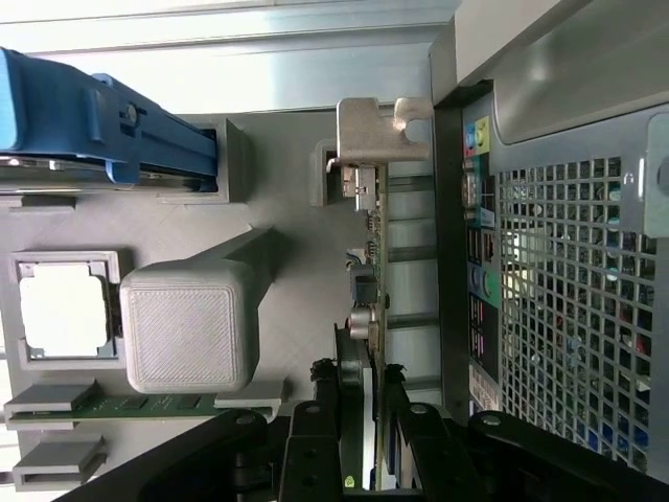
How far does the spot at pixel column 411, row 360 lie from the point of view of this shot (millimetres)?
247 mm, roughly.
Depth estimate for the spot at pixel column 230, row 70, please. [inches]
8.7 in from the camera.
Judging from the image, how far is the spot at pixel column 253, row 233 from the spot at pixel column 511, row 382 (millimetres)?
Close to 136 mm.
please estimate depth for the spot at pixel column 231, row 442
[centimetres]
It's about 9.3 cm away.
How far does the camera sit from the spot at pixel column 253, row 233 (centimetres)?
Roughly 20.1 cm from the viewpoint.
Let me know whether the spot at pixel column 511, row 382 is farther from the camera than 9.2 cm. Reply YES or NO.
YES
